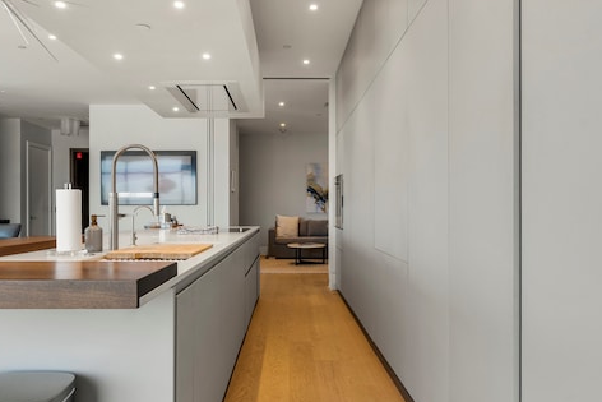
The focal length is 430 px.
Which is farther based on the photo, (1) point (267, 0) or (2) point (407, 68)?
(1) point (267, 0)

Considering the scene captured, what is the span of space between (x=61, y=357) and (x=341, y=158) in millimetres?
4269

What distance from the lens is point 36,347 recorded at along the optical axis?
1.26 meters

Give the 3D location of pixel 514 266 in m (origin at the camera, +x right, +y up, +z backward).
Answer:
(0.62, -0.19, -1.25)

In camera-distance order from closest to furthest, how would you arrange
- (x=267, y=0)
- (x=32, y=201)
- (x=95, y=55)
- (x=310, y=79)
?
(x=95, y=55) < (x=267, y=0) < (x=310, y=79) < (x=32, y=201)

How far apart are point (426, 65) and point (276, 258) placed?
7.95 meters

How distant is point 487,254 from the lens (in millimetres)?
1418

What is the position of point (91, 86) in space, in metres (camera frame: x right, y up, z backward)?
(-2.95, 1.60, -6.07)

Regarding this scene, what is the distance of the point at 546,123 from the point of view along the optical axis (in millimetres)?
1132

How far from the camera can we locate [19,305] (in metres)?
0.94

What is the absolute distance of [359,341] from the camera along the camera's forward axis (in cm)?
347

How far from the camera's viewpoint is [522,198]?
1.24m

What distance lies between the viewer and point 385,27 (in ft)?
9.75

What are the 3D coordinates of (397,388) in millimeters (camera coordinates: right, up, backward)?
(568, -1108, -2502)

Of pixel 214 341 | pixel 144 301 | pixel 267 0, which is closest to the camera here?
pixel 144 301

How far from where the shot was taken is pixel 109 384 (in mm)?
1268

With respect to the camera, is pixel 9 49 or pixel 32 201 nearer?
pixel 9 49

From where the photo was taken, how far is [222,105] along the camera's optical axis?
4733mm

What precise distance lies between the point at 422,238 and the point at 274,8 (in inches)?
113

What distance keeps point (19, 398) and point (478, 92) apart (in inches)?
64.8

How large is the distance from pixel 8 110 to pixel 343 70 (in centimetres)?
608

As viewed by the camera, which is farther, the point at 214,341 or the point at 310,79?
the point at 310,79

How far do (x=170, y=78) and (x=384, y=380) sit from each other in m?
2.88
